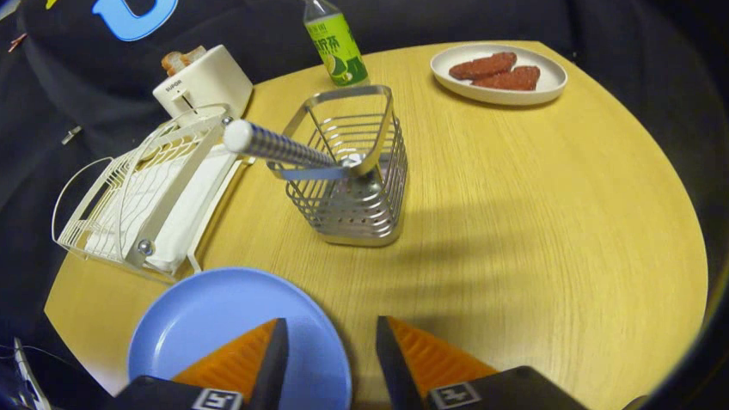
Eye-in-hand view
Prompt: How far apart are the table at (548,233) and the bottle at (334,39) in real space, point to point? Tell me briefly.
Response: The 3D distance between the table at (548,233) and the bottle at (334,39) comes to 0.37 metres.

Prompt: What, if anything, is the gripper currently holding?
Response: The gripper does not appear to be holding anything.

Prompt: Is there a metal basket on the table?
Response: Yes, a metal basket is standing on the table.

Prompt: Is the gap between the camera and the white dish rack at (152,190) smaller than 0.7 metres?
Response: Yes.

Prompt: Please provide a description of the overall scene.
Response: A light wooden table stands against dark fabric and holds a blue plate, a white wire rack, a metal basket and a white toaster with bread in it. A bottle with a green label and a white dish bearing two reddish-brown items are located toward the far side of the table. Two gripper fingers with orange pads extend into the foreground.

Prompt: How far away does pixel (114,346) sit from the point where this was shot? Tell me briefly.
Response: The distance between the lens and pixel (114,346) is 0.20 metres.

